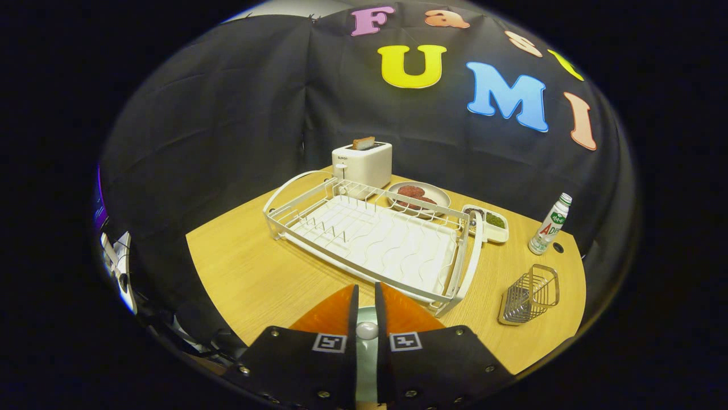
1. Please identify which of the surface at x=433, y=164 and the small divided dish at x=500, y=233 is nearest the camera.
The small divided dish at x=500, y=233.
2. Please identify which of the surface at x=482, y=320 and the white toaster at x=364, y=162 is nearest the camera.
The surface at x=482, y=320.
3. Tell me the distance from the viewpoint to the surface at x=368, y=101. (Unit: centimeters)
~70.1 cm.
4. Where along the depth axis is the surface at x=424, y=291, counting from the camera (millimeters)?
~215 mm.
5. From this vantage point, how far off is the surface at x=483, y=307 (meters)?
~0.239 m.
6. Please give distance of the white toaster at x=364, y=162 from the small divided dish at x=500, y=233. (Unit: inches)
~17.2 in.
